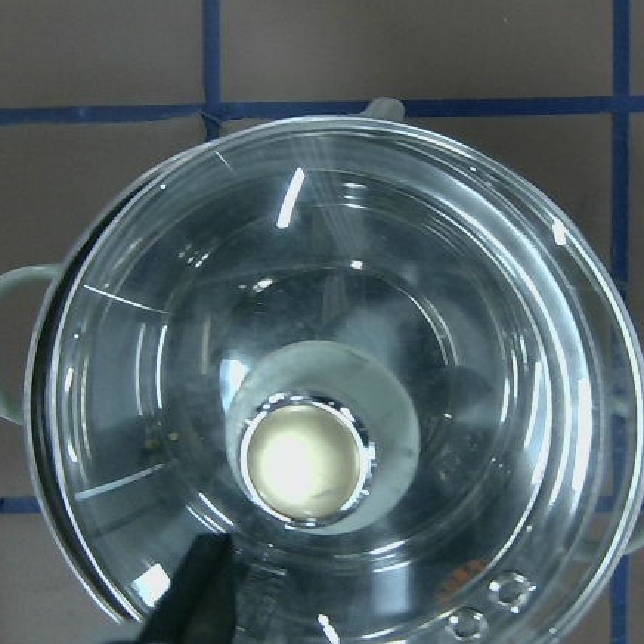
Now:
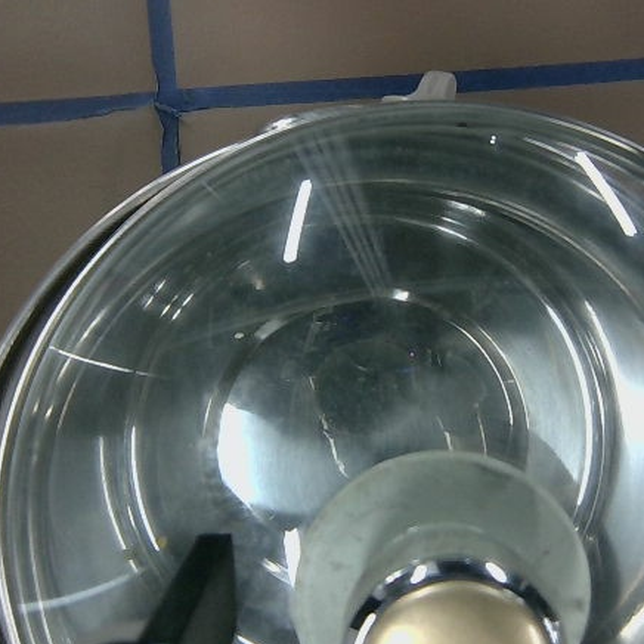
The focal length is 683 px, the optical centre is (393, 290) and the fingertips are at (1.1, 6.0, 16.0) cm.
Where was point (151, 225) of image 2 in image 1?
[167, 186]
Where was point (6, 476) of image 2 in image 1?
[63, 343]
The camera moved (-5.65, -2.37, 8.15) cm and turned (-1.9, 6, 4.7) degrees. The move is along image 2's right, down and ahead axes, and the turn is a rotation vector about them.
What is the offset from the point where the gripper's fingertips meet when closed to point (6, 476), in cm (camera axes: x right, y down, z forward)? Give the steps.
Match in image 1: (63, 343)
Lens distortion: small
Corrected for the turn = (63, 343) rotated by (1.9, -6, -4.7) degrees = (-24, 354)
Parallax in y = 354 - 476 = -122 px
Pixels from centre = 354 - 290 = 64 px
Depth = (focal length · move down - pixels from centre · move ahead) / parallax = (683 · (-2.37) - 64 · 8.15) / (-122) = (-1618.71 - 521.6) / (-122) = -2140.31 / (-122) = 17.5 cm
Right of the camera = (x - centre x) · depth / focal length = (6 - 393) · 17.5 / 683 = -9.9 cm
Down from the camera = (y - centre y) · depth / focal length = (476 - 290) · 17.5 / 683 = 4.8 cm
From the fingertips = (right, down, depth) - fingertips = (-9.9, 4.8, 17.5) - (1.1, 6.0, 16.0) = (-11.0, -1.2, 1.5) cm
Between the fingers? no
